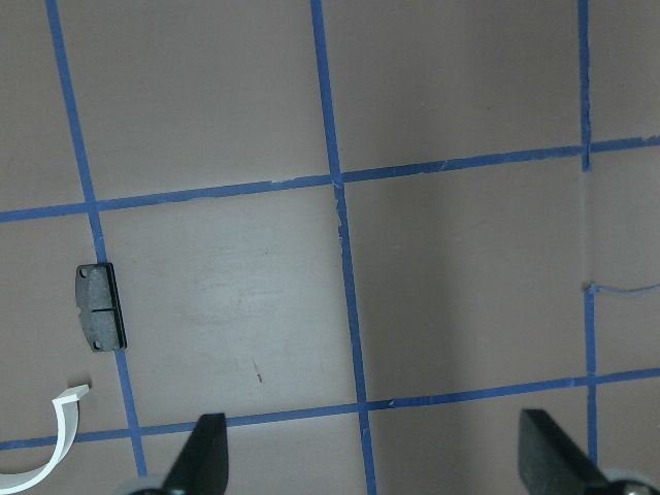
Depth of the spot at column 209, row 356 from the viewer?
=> 0.491 metres
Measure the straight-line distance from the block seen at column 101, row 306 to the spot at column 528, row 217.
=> 0.430 metres
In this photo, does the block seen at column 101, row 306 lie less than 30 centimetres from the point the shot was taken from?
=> no
